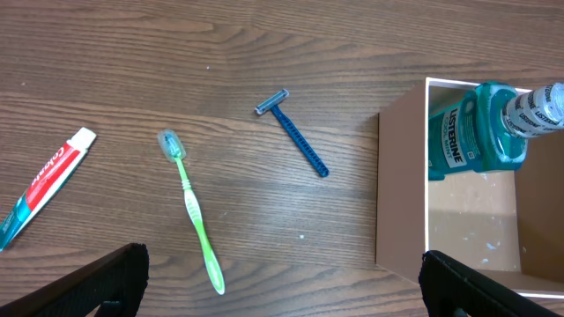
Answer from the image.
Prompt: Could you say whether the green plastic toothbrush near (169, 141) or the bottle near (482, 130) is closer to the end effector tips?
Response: The bottle

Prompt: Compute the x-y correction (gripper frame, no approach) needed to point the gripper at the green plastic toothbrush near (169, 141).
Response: Left by 12.1 cm and down by 4.6 cm

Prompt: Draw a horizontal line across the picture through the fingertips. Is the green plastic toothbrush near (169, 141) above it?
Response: Yes

